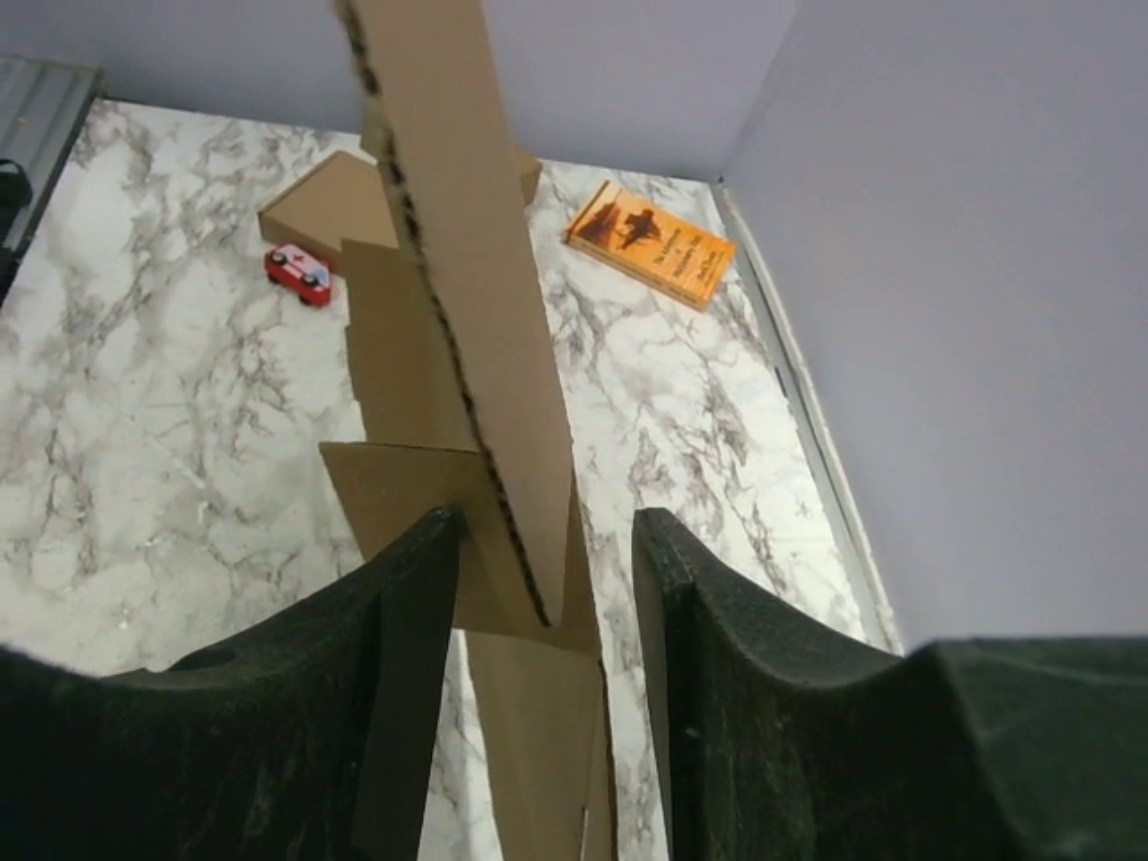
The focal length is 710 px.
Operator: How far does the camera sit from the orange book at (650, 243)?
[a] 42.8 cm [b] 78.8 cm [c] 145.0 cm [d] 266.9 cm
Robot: b
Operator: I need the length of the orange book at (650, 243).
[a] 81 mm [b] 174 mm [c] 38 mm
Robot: b
